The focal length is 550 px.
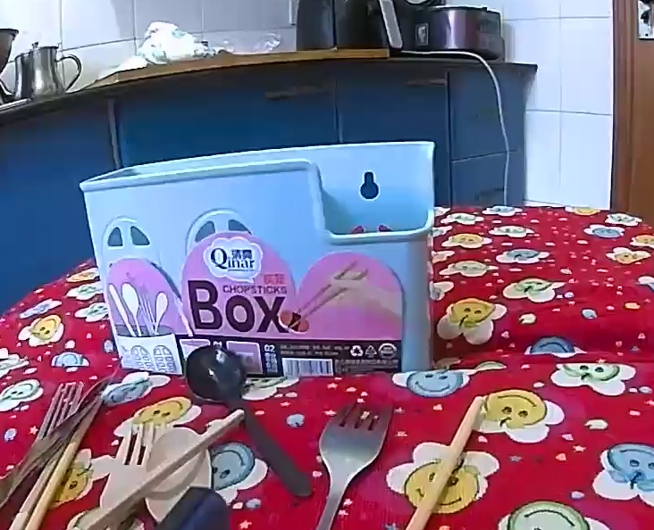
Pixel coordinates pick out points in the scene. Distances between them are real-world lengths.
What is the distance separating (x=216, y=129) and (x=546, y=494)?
2.835 feet

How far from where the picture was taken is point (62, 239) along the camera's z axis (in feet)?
2.542

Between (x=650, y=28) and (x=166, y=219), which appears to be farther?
(x=650, y=28)

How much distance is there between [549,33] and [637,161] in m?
0.476

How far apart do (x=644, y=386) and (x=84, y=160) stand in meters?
0.798

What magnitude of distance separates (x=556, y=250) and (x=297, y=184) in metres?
0.255

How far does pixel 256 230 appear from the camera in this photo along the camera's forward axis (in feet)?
0.846

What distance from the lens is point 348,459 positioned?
0.632 ft

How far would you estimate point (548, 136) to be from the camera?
1.552 m

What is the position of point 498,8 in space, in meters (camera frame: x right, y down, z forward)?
(0.494, -0.834, 1.551)

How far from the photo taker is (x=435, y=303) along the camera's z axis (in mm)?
330

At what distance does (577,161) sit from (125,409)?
1550mm

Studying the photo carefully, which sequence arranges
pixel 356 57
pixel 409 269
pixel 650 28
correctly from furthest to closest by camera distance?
1. pixel 650 28
2. pixel 356 57
3. pixel 409 269

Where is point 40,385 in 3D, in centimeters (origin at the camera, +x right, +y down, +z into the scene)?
(-18.0, 6.6, 30.0)

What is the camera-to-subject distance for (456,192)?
4.630 ft

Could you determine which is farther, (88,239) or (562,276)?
(88,239)

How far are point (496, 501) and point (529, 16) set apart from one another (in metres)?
1.663

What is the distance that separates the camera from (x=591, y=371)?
9.04 inches

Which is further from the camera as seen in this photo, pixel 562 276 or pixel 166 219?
pixel 562 276

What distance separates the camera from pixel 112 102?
0.787 meters

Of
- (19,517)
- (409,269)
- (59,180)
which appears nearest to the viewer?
(19,517)

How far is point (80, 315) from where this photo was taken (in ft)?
1.319

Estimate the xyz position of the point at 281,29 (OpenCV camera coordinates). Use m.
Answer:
(-0.163, -0.702, 1.540)
